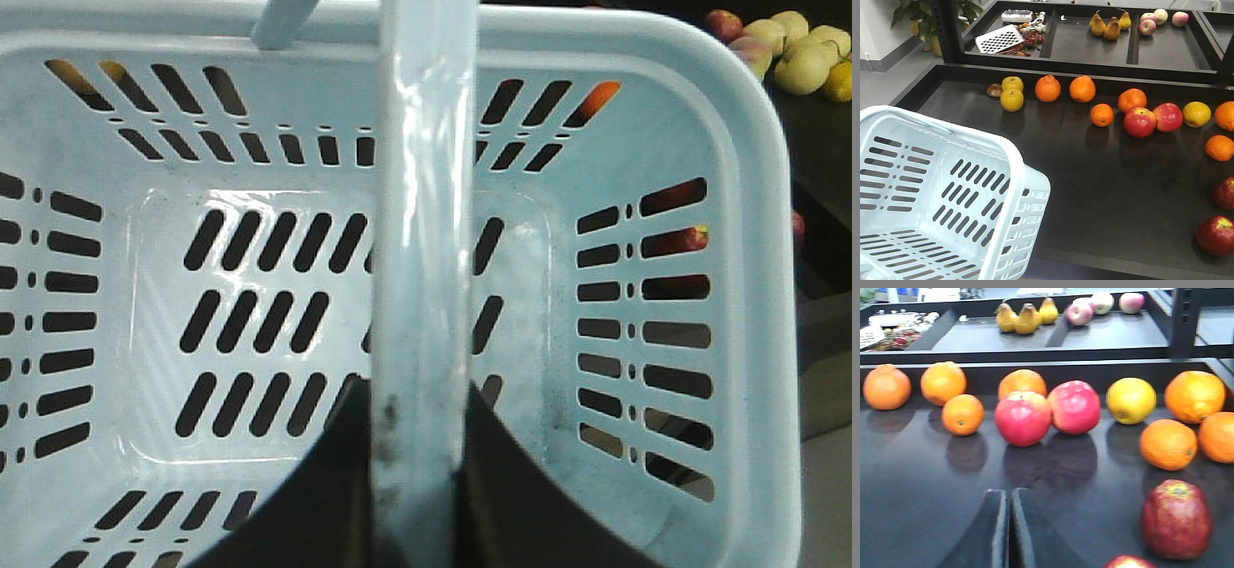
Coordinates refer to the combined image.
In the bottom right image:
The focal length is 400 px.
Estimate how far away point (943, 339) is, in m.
1.417
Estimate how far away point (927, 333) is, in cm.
132.3
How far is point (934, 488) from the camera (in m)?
0.600
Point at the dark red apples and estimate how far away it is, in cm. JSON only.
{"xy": [1176, 518], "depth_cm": 41.0}
